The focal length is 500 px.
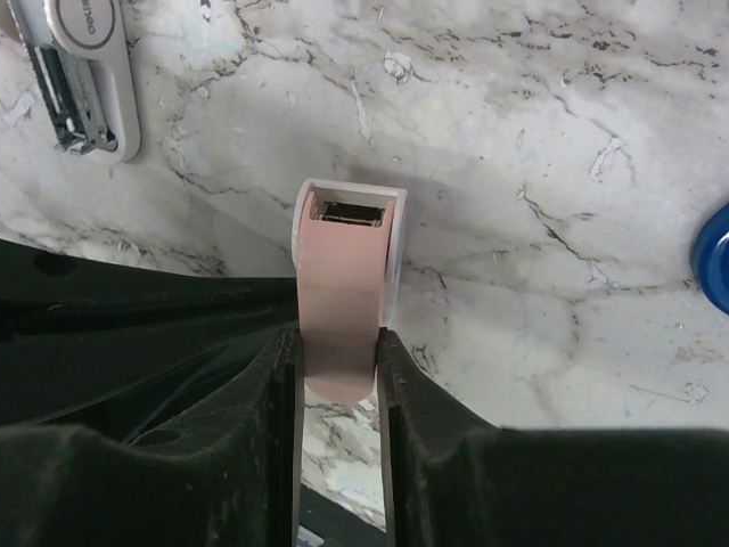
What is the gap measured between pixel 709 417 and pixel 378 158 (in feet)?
0.423

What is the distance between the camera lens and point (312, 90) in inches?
5.74

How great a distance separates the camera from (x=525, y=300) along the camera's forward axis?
0.155 m

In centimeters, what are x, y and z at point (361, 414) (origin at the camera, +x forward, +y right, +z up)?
(21.4, -0.1, -6.1)

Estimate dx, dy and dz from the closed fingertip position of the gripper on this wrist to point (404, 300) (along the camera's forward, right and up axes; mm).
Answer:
(24, 21, 10)

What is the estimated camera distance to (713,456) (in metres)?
0.033

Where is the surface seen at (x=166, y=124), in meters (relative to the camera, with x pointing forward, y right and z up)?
(0.173, -0.070, 0.052)

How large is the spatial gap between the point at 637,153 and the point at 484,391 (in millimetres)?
96

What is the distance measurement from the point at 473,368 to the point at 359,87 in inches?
4.04

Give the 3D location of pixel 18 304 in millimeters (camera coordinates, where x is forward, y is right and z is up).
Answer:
(113, -81, -7)

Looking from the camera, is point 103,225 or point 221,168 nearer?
point 221,168

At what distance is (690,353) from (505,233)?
0.210ft

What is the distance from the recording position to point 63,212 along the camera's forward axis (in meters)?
0.221

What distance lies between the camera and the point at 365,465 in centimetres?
23.2

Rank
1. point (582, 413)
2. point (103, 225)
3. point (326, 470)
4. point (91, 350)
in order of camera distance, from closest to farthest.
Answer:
point (91, 350), point (582, 413), point (103, 225), point (326, 470)

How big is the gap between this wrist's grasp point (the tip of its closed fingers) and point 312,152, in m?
0.059

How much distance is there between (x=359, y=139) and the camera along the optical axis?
14.8cm

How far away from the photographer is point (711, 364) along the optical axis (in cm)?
14.3

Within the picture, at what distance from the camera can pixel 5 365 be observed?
0.104 meters

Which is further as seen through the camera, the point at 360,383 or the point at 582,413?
the point at 582,413

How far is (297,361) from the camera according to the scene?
119 mm

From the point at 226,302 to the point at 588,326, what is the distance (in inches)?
4.37

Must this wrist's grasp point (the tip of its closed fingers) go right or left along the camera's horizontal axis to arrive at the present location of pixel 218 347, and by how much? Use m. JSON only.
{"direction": "left", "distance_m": 0.035}

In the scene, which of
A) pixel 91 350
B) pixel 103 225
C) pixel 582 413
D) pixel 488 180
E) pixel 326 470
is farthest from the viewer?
pixel 326 470

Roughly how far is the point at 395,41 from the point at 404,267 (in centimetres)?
6.9

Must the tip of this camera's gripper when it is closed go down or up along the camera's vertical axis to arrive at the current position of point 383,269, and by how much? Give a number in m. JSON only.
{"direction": "up", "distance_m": 0.021}
